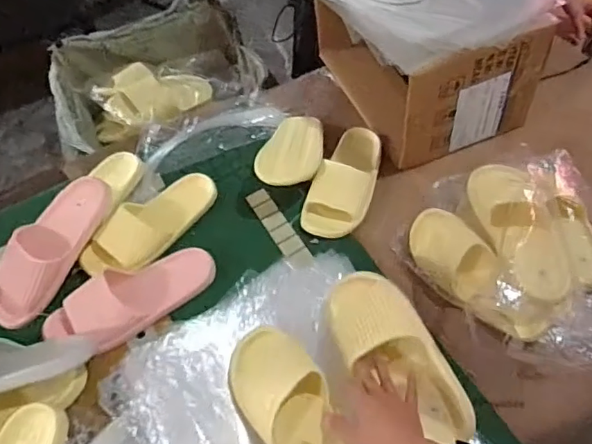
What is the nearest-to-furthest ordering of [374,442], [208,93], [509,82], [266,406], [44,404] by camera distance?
1. [374,442]
2. [266,406]
3. [44,404]
4. [509,82]
5. [208,93]

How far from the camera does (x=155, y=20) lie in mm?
1291

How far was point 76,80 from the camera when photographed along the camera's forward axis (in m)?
1.206

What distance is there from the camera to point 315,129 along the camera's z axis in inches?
38.18

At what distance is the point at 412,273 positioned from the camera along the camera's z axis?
0.816 m

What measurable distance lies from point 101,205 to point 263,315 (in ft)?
1.058

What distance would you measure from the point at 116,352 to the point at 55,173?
16.75 inches

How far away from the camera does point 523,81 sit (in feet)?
2.827

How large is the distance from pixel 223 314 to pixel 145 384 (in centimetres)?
14.4

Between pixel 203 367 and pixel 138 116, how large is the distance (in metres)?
0.623

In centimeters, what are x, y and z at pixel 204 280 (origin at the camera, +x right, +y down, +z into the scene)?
(-14.0, 8.9, 84.6)

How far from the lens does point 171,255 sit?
869mm

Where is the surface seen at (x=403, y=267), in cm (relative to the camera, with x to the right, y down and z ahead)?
(17.0, 7.1, 82.2)

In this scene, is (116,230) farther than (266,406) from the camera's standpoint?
Yes

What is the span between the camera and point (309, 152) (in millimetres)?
913

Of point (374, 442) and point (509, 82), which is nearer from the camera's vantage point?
point (374, 442)

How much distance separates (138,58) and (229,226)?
1.833ft

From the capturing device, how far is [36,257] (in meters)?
0.837

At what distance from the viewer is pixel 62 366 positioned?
2.541 ft

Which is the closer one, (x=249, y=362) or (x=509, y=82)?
(x=249, y=362)

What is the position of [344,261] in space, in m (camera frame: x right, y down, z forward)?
(0.074, 0.059, 0.802)

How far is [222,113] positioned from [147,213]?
0.919 ft

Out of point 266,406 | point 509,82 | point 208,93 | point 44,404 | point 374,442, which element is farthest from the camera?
point 208,93
